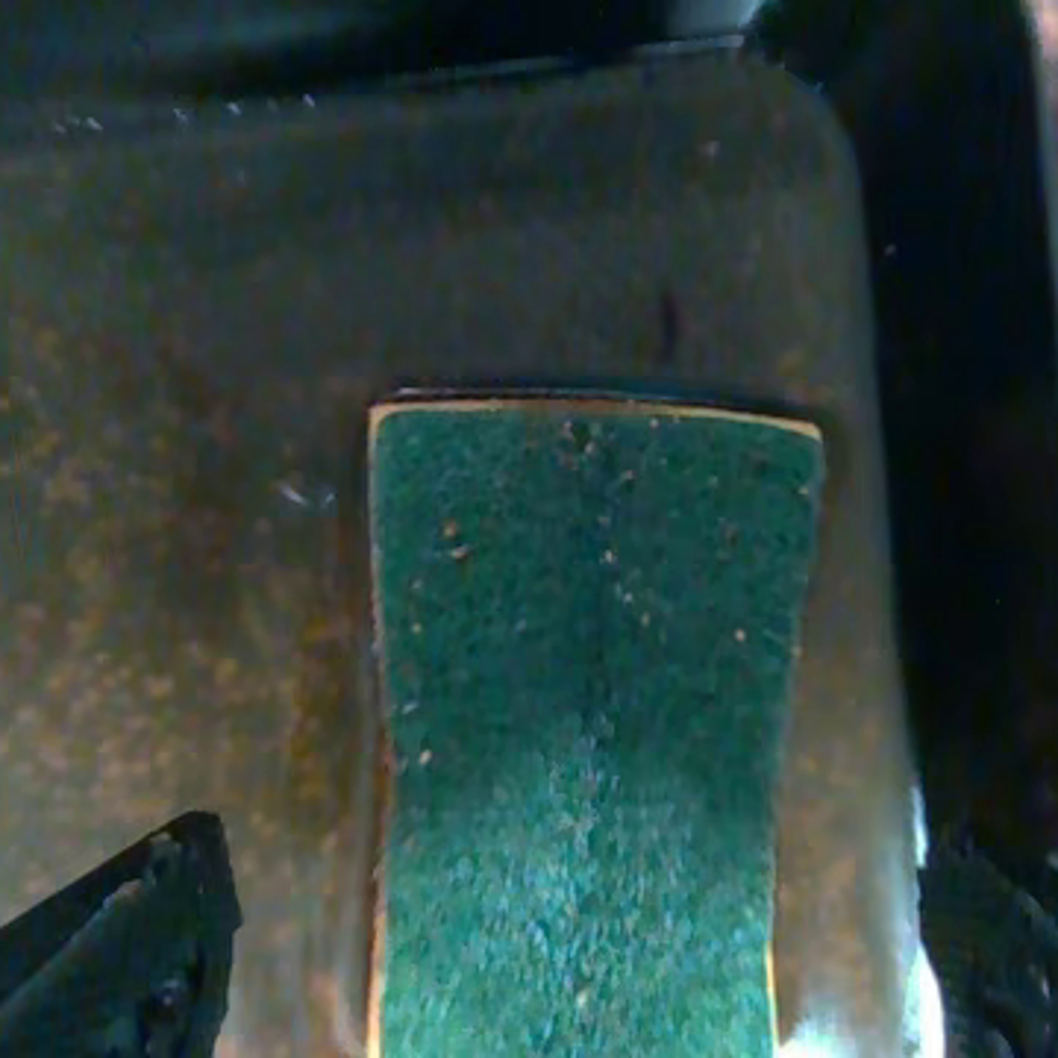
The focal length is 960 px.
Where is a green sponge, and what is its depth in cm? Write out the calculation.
Pixel: (589, 524)
Edges: (389, 728), (783, 728)
Size in the image = 783 - 389 = 394 px
Actual size ~ 4.6 cm
Depth = focal length * actual size / size in the image = 960 * 4.6 / 394 = 11.2 cm
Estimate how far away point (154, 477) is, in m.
0.132
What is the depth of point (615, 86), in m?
0.133
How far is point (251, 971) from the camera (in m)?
0.137
